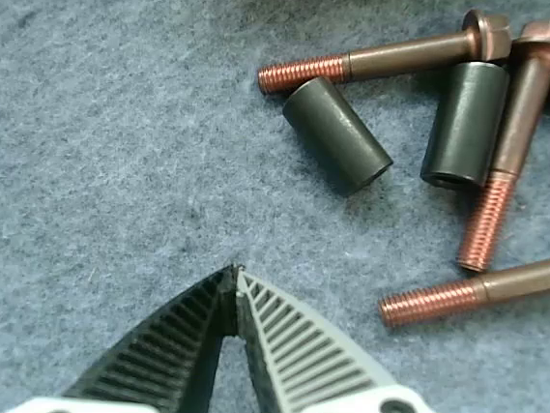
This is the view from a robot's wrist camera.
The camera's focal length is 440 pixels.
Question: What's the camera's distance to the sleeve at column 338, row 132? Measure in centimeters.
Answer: around 12.8 cm

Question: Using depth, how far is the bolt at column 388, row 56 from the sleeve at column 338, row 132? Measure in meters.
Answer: around 0.030 m

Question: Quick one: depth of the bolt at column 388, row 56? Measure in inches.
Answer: around 5.3 in

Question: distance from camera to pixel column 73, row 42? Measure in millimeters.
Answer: around 157 mm

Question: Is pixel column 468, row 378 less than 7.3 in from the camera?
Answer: yep

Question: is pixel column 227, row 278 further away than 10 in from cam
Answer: nope

